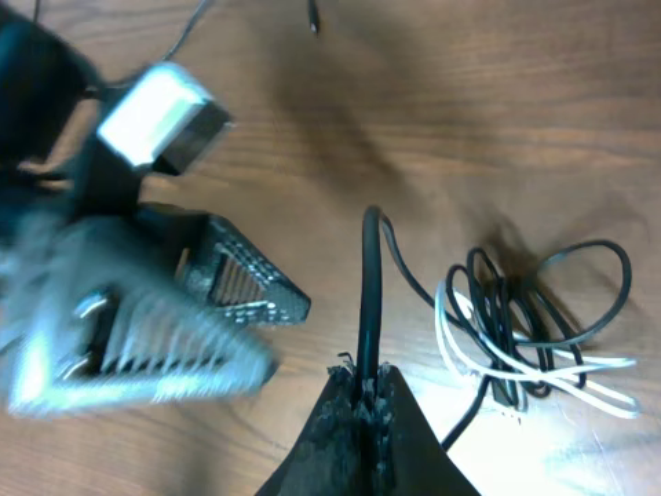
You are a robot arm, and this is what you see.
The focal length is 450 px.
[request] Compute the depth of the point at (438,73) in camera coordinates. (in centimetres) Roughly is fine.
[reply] 38 cm
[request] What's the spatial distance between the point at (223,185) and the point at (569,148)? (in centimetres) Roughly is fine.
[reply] 33 cm
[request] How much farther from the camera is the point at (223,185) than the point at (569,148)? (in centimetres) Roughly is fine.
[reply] 15 cm
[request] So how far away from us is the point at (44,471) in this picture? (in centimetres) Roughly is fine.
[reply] 58 cm
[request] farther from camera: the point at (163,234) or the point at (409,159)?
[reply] The point at (409,159)
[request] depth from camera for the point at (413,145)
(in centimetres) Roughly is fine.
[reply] 39 cm
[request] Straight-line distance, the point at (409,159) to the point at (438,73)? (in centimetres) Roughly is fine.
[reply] 8 cm
